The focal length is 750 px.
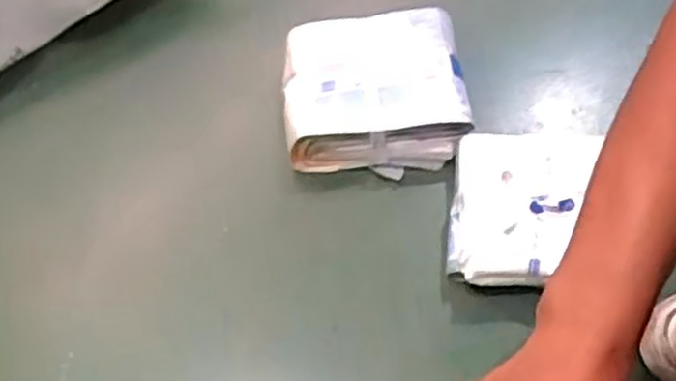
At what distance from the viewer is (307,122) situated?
694 millimetres

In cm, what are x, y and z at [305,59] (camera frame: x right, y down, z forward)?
(-3.2, -12.6, 72.4)

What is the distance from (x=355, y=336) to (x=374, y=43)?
0.921 ft

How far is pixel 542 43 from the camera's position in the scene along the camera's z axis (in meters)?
1.607

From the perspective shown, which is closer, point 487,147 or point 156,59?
point 487,147

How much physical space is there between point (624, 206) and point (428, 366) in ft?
0.950

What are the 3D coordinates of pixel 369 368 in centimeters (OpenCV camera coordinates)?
(2.8, 15.5, 64.2)

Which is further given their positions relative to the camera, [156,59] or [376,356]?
[156,59]

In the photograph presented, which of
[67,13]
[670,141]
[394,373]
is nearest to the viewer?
[670,141]

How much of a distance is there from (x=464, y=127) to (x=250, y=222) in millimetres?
219

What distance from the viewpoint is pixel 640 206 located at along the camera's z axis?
39.7 centimetres

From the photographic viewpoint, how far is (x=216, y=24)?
33.91 inches

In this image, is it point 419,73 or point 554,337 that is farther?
point 419,73

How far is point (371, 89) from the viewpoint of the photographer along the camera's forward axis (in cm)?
70.7

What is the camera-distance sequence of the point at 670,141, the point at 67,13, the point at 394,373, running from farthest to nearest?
1. the point at 67,13
2. the point at 394,373
3. the point at 670,141

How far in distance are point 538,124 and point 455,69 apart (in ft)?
0.346

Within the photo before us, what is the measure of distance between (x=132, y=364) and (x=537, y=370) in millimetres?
393

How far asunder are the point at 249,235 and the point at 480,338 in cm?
23.2

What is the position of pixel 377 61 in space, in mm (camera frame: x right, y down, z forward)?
(38, -123, 717)

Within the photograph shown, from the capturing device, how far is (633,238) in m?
0.397

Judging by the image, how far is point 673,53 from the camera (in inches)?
15.93

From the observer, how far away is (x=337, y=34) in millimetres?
734

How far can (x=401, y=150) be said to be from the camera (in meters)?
0.708
